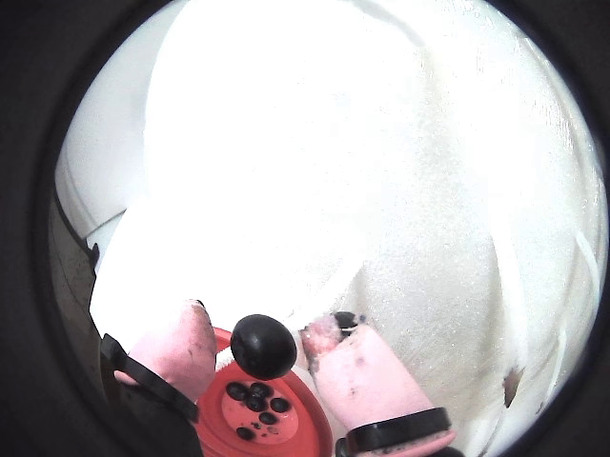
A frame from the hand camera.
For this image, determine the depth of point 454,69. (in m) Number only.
0.145
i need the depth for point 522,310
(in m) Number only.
0.142
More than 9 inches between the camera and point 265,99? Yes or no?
No.
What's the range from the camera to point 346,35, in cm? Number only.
14.6
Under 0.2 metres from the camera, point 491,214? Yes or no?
Yes.
